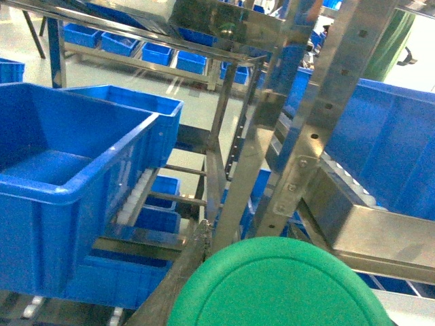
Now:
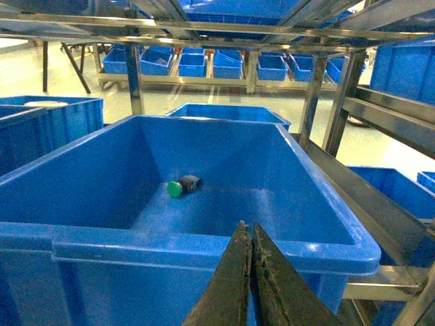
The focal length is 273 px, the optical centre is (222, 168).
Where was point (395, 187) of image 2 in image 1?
hidden
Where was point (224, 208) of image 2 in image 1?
hidden
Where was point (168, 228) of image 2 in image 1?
hidden
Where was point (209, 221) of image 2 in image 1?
hidden
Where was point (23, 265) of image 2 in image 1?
out of view
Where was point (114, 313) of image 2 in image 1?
out of view
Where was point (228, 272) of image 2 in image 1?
on the gripper
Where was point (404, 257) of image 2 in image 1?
hidden
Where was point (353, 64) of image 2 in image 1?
[256, 77]
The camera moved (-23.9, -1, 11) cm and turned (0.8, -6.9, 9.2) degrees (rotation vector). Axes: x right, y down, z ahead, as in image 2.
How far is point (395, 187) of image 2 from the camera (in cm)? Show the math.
Same point in image 1: hidden, so can't triangulate
Estimated depth ≈ 130.0 cm
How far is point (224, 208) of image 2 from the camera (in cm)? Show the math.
Same point in image 1: hidden, so can't triangulate
Estimated depth ≈ 59.5 cm
